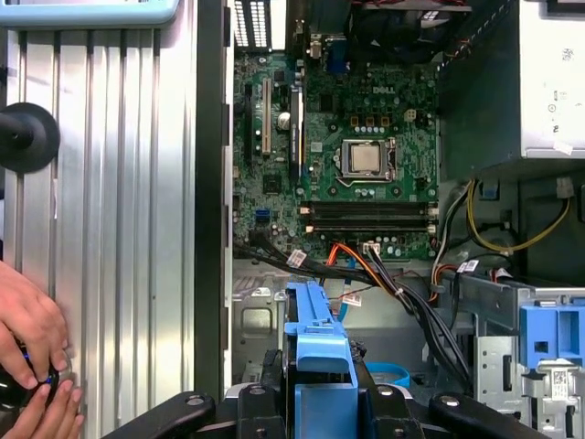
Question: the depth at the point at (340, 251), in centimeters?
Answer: 39.6 centimeters

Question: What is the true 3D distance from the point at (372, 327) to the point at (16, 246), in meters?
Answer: 0.441 meters

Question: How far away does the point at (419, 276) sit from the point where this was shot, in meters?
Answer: 0.433 meters

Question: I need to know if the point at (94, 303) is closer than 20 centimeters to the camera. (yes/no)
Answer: no

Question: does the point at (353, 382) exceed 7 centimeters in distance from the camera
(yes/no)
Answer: yes

